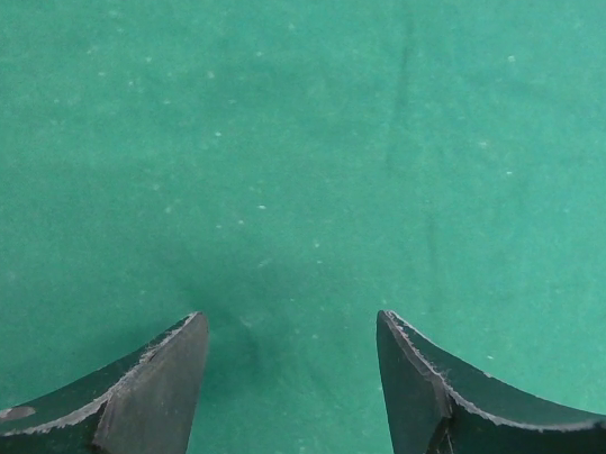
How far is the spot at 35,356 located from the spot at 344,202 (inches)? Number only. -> 5.8
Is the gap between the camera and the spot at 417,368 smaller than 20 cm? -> Yes
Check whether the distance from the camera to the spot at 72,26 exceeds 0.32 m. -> No
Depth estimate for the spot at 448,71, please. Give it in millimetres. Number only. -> 257
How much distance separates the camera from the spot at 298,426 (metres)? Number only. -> 0.199
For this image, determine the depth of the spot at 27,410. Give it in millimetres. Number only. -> 74
